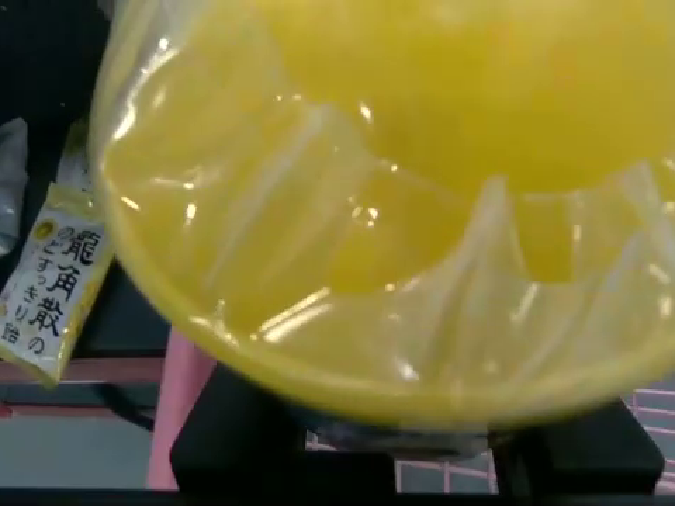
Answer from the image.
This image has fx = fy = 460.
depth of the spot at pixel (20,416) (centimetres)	103.3
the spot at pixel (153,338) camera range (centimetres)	44.3
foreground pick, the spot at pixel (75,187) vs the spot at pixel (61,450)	spot at pixel (75,187)
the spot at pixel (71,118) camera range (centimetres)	56.9
